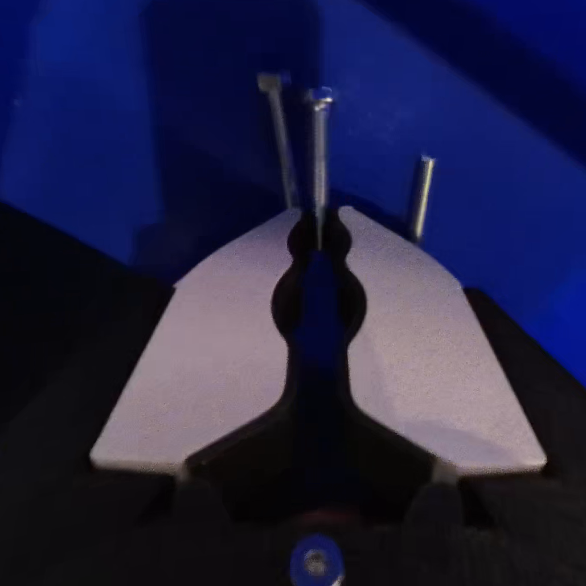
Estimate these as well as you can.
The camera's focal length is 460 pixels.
Quick one: depth of the silver bolt at 319,150?
A: 132 mm
B: 37 mm
C: 20 mm
D: 70 mm
=> A
Taking the spot at 479,349 as the closer one, how much farther is the bin floor at 505,168?
A: 90 mm
B: 158 mm
C: 52 mm
=> C
Let me know the depth of the spot at 485,245.
A: 74 mm
B: 298 mm
C: 599 mm
D: 148 mm
=> D
Which one is deeper in the image, the spot at 394,103 or the spot at 69,293?
A: the spot at 69,293
B: the spot at 394,103
=> A
What's the z-distance of the spot at 29,197 from the camera?
A: 161 mm
B: 428 mm
C: 262 mm
=> A
How far is the spot at 242,200 from me, looking through this camera?
A: 152 mm
B: 98 mm
=> A
Distance of the spot at 528,258 from the lens?
A: 149 mm
B: 69 mm
=> A
